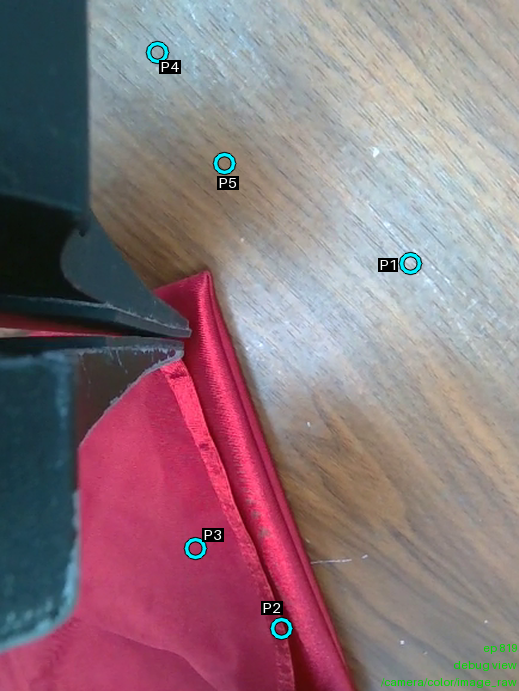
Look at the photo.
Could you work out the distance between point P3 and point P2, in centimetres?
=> 5.0 centimeters
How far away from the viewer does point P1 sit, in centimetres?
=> 15.1 centimeters
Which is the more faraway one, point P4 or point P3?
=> Point P3
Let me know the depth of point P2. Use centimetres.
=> 19.2 centimeters
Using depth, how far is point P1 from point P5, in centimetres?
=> 6.7 centimeters
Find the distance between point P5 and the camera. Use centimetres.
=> 14.7 centimeters
